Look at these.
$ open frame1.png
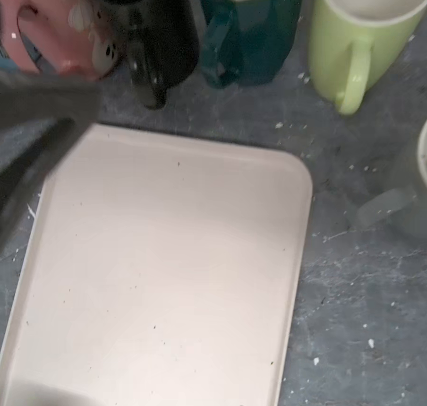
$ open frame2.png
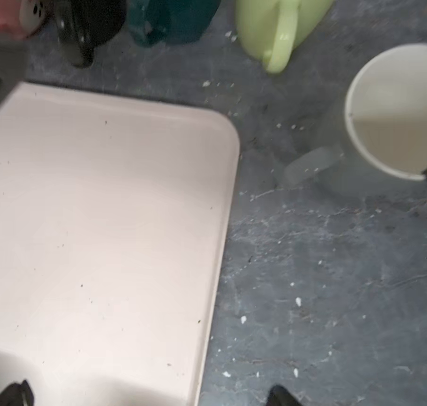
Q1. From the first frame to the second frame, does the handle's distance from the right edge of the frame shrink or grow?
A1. Grow.

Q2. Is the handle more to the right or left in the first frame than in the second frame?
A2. Right.

